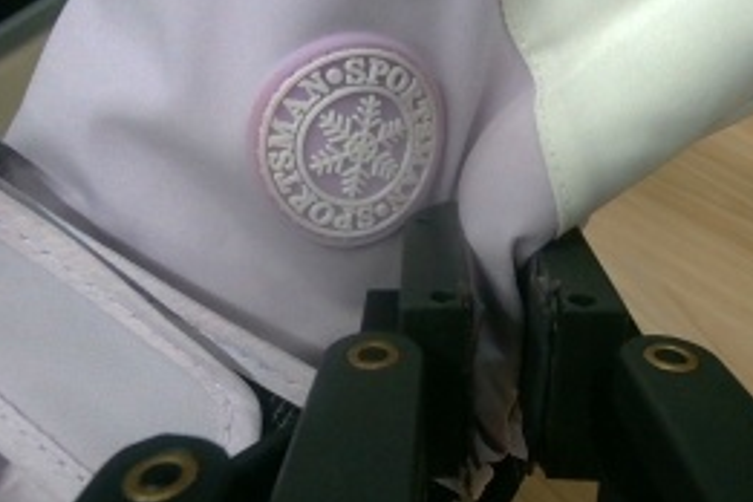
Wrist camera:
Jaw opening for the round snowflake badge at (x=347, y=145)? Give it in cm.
2.6 cm

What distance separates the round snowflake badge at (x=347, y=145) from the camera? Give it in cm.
9.0 cm

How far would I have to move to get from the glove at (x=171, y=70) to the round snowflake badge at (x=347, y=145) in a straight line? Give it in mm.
26 mm

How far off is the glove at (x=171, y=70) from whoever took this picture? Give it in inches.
3.4 in

